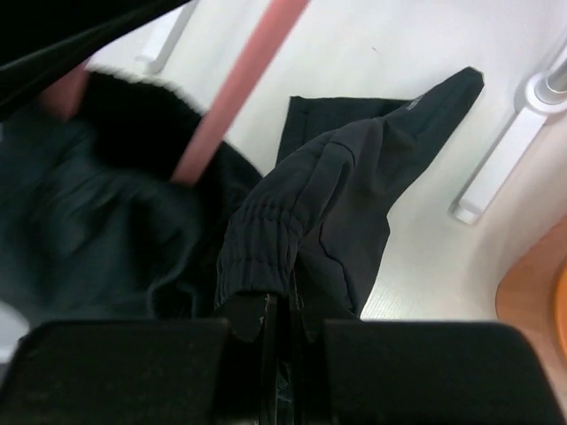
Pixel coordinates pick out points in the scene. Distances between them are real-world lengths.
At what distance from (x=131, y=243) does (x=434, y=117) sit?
385mm

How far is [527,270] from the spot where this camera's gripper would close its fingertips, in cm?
29.7

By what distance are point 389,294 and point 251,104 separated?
316mm

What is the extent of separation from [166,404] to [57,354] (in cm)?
1.1

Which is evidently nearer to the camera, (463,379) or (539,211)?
(463,379)

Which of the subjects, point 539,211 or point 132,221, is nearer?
point 132,221

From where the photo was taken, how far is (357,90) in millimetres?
470

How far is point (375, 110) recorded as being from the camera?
0.450 m

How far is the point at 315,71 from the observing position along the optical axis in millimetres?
485

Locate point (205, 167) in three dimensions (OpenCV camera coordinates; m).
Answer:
(-0.034, -0.020, 0.143)

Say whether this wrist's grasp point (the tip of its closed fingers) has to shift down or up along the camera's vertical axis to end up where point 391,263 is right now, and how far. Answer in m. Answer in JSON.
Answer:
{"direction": "down", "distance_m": 0.038}

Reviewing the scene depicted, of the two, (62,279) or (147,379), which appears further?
(62,279)

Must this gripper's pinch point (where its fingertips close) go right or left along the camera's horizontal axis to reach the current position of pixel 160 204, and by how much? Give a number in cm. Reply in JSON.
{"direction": "left", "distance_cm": 4.8}

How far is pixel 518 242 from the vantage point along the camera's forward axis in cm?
40.4

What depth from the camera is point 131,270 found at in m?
0.141

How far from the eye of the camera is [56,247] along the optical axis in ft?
0.436

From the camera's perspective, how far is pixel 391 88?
1.518 feet

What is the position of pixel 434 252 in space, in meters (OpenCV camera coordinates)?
(0.178, 0.044, 0.417)

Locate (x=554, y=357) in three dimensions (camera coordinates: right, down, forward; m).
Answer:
(0.025, 0.013, 0.032)

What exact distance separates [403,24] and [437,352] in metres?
0.546

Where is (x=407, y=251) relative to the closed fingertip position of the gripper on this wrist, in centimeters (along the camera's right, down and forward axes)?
(14.9, 2.4, 27.3)

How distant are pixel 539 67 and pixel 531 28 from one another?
0.186 ft

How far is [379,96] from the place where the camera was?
18.24 inches

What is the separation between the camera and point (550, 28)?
1.454 feet

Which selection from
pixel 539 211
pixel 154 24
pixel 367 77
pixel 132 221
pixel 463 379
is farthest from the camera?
pixel 154 24

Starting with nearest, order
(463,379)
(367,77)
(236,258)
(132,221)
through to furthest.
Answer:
1. (463,379)
2. (236,258)
3. (132,221)
4. (367,77)

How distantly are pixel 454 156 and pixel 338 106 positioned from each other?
0.162 m
